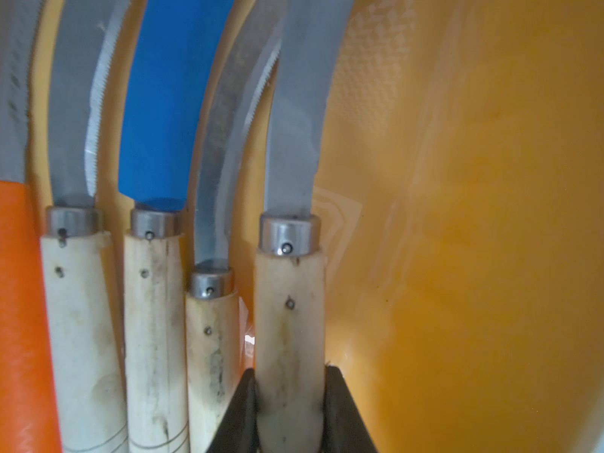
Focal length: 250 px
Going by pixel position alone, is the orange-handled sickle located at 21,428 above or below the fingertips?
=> Below.
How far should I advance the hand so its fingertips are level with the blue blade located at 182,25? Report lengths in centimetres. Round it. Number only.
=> 3
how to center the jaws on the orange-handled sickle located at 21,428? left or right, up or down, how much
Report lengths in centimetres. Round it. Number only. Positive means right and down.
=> (-9, 1)
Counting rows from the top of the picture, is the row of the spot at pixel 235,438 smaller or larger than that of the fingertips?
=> Larger.
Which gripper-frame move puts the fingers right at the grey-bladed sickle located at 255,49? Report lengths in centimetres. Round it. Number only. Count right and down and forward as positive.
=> (-1, -10, 3)
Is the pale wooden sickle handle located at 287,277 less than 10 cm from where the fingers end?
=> Yes.
